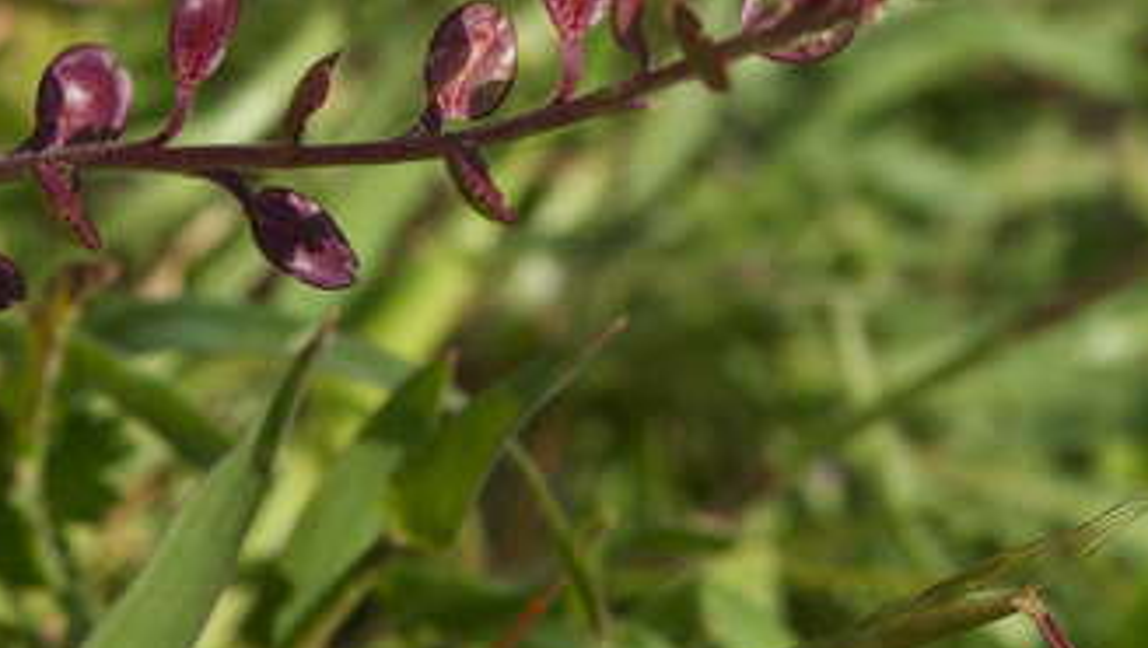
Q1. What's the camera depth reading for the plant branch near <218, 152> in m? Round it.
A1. roughly 0.12 m

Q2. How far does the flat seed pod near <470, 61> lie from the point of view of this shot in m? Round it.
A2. roughly 0.12 m

